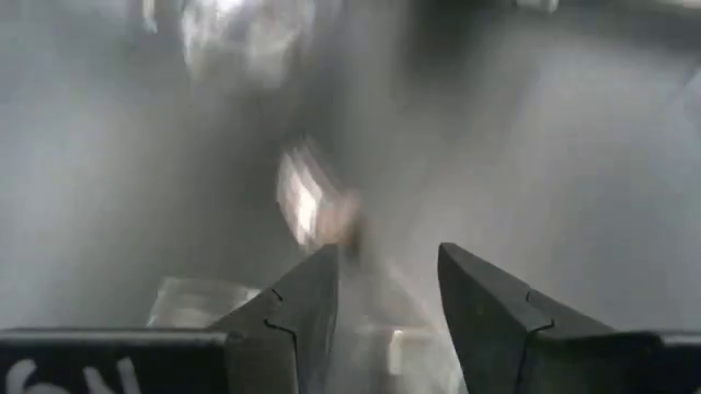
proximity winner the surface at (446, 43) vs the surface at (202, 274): the surface at (202, 274)
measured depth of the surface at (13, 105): 22.0 centimeters
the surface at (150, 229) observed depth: 18.1 centimeters
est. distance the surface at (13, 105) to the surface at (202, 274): 17.6 centimeters
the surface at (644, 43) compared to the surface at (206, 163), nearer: the surface at (206, 163)
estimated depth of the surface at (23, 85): 23.0 centimeters
